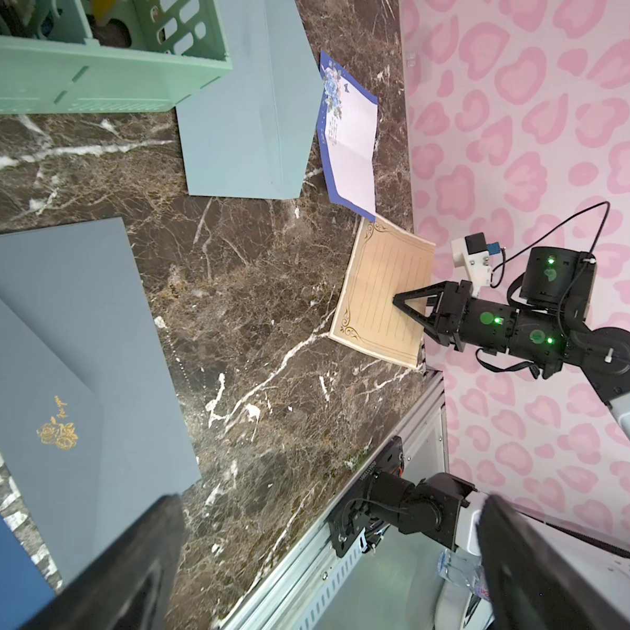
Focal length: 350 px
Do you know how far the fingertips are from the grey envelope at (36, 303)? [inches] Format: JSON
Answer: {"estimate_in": 9.2}
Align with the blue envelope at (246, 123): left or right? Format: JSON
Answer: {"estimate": "left"}
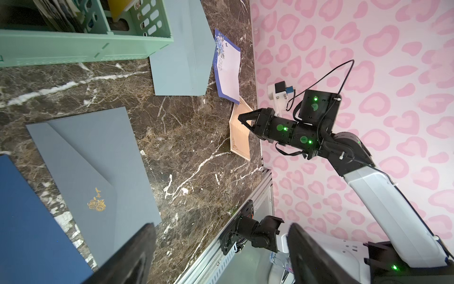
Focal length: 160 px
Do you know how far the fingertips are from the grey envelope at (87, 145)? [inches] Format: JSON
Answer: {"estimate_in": 9.3}
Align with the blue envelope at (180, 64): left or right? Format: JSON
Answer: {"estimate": "left"}
